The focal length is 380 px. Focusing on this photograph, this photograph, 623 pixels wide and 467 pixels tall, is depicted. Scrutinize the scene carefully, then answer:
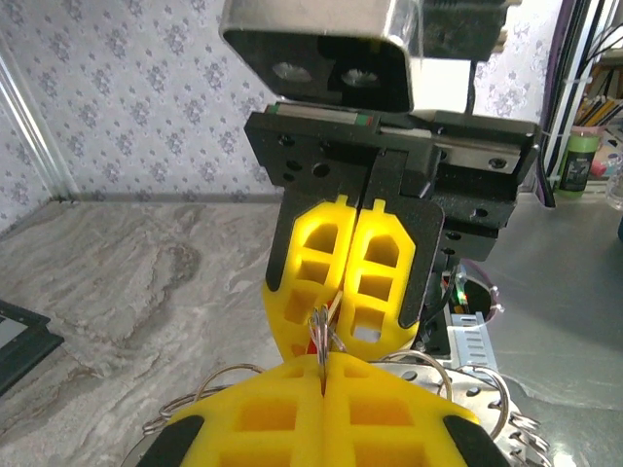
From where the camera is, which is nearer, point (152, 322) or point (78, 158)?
point (152, 322)

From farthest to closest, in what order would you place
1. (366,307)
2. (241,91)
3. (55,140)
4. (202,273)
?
(55,140) → (241,91) → (202,273) → (366,307)

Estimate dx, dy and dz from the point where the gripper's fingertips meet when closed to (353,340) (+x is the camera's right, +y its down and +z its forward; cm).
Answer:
(1.0, -0.3, 2.4)

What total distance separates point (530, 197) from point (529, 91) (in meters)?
0.189

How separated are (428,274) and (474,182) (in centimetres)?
5.0

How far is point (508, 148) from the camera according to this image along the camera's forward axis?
0.125 metres

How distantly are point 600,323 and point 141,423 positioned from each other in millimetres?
539

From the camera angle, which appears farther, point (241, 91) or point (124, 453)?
point (241, 91)

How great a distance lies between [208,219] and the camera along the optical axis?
721 mm

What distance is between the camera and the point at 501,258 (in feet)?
1.873

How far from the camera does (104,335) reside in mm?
501

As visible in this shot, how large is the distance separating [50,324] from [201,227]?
0.899 ft

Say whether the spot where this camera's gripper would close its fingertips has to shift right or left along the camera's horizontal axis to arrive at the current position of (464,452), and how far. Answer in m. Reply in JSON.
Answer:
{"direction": "right", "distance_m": 0.020}

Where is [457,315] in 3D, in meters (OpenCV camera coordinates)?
(0.181, 0.105, 0.491)

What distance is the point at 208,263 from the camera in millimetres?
611

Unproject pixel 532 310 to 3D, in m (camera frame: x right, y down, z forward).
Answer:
(0.277, 0.098, 0.484)

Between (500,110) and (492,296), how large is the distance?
13.74 inches

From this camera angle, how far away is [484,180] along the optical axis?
14.3 cm

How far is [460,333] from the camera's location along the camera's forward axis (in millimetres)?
466

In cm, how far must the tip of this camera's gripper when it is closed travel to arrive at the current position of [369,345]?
2.7

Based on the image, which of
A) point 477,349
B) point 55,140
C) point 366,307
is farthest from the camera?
point 55,140

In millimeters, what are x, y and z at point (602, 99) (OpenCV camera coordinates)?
(480, -226, 634)

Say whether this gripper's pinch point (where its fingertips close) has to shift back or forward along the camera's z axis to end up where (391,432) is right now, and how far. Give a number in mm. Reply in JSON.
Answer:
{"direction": "back", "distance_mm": 34}

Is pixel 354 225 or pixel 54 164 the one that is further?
pixel 54 164

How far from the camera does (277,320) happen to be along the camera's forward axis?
12.4 cm

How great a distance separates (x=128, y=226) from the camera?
721 mm

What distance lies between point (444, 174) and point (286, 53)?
0.084 meters
